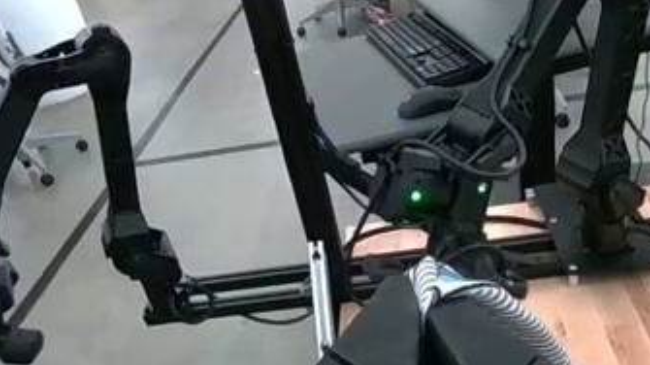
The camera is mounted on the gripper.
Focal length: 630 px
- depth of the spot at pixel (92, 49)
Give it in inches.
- approximately 30.1 in
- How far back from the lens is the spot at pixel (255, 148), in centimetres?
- approximately 339.6 cm
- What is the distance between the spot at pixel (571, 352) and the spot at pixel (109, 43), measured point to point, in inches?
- approximately 25.7 in
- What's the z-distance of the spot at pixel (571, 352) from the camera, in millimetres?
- approximately 708 mm
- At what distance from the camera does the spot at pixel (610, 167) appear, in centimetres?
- approximately 73.5 cm
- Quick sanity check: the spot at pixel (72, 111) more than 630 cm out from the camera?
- no
